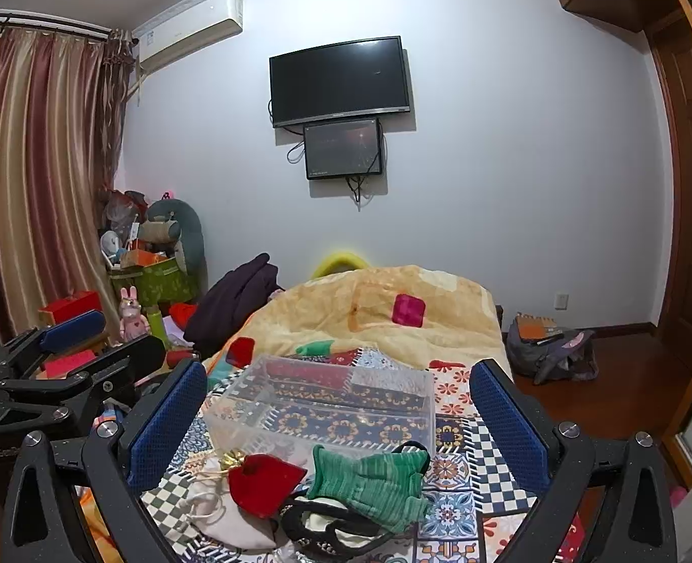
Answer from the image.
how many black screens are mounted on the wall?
there are two black screens on the wall.
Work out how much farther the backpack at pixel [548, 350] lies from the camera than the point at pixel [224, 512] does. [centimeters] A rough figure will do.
96 cm
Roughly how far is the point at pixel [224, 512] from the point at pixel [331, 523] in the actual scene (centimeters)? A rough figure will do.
12 cm
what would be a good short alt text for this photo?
robot grippers over a bed with a clear plastic bin
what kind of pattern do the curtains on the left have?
vertical stripes
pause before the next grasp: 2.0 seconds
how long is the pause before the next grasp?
the pause is 2.0 seconds.
